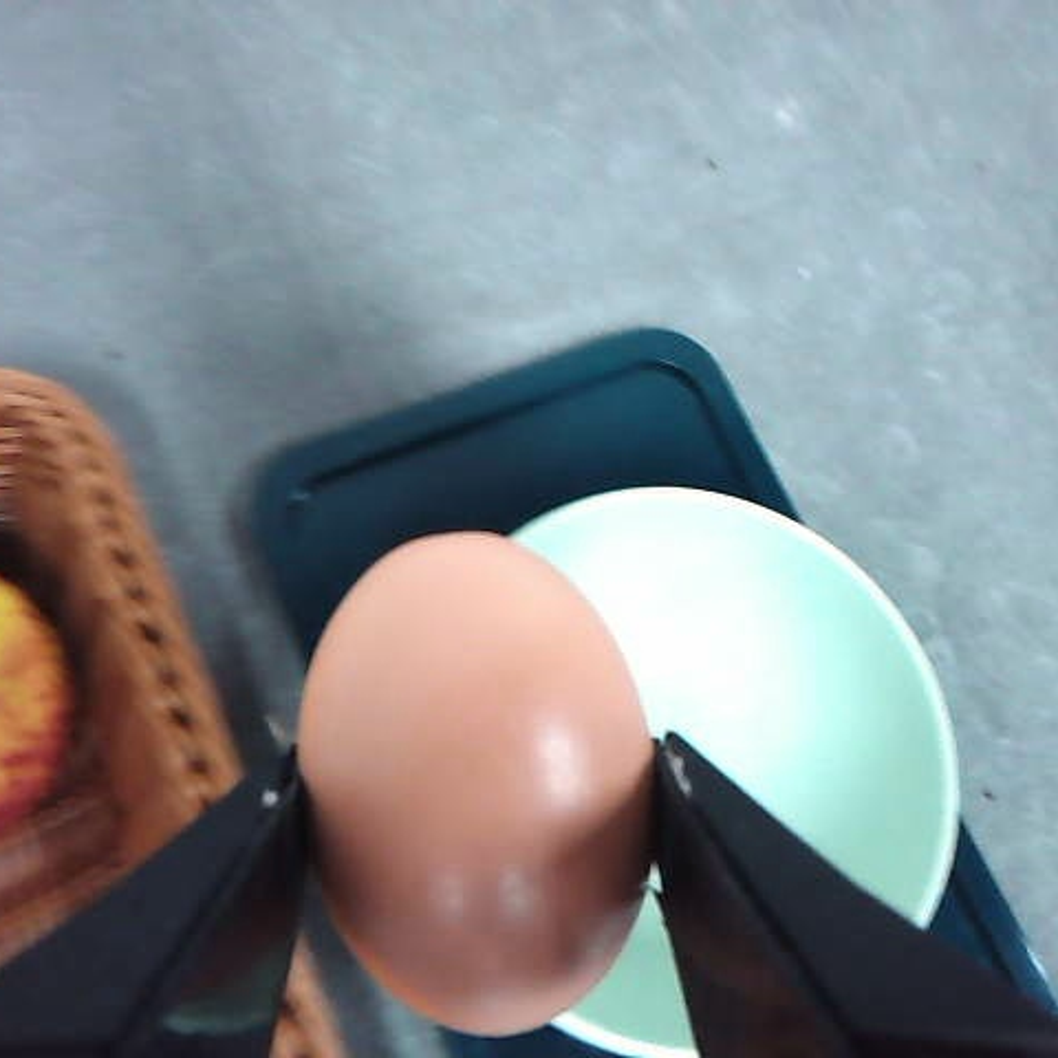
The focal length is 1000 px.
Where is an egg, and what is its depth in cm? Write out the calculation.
Pixel: (474, 750)
Edges: (311, 810), (650, 756)
Apparent size = sqrt((650 - 311)^2 + (810 - 756)^2) = 343 px
Real size ≈ 3.9 cm
Distance from the camera = focal length * real size / apparent size = 1000 * 3.9 / 343 = 11.4 cm
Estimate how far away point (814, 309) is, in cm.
36.5
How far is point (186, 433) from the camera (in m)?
0.323
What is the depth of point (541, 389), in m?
0.336
